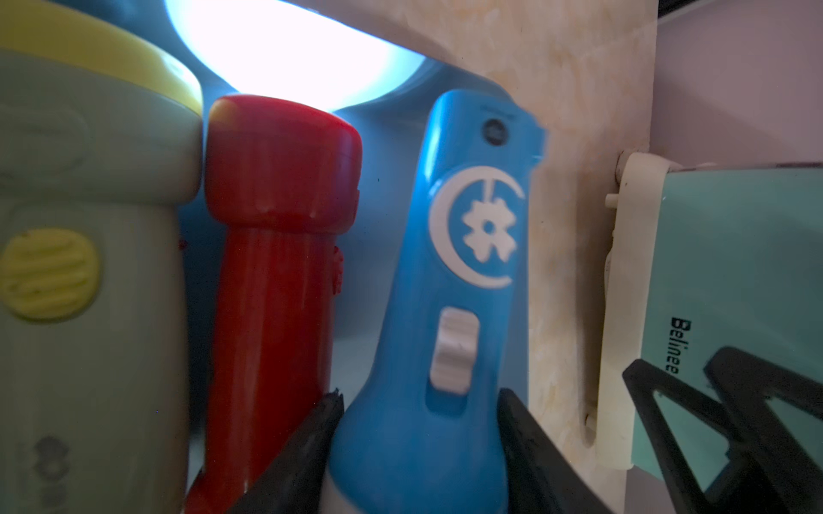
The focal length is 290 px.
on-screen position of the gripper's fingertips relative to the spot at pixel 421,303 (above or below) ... Below
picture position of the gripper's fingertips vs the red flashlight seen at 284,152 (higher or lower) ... Lower
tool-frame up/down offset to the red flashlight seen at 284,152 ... Up by 7 centimetres
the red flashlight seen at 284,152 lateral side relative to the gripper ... Left
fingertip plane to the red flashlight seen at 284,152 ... 2 centimetres
